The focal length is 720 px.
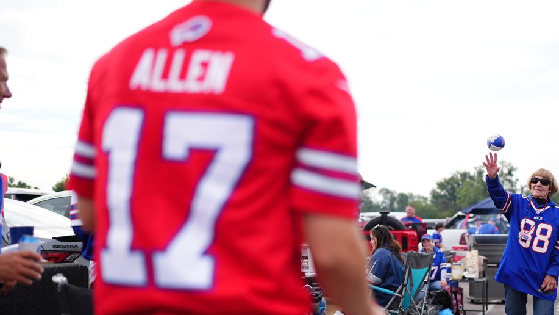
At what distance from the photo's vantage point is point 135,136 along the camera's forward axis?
4.51 feet

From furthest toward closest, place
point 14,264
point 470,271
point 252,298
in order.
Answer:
point 470,271
point 14,264
point 252,298

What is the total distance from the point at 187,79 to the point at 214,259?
0.35m

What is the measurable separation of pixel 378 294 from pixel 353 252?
25.3 feet

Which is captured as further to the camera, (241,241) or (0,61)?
(0,61)

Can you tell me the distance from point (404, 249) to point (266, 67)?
1407cm

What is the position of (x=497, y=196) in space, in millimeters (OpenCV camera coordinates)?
(2270, 408, 7391)

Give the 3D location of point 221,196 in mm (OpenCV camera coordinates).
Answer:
(-106, 71, 1312)

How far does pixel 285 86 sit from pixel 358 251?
0.34 m

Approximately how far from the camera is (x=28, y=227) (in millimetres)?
3184

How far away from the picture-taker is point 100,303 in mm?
1437

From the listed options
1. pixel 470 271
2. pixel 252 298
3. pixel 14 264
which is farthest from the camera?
pixel 470 271

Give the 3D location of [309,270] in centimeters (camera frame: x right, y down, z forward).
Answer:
(37, 141, 891)

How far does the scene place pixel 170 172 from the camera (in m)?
1.34

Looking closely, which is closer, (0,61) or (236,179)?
(236,179)

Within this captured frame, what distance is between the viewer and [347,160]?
1.32 meters

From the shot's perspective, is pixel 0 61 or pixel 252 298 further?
pixel 0 61

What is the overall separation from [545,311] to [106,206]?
6543 mm

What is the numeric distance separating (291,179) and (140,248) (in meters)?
0.31

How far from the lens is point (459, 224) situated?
28031 mm

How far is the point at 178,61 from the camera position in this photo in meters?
1.42

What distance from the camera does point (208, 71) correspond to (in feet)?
4.50

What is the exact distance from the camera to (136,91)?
1.41 metres
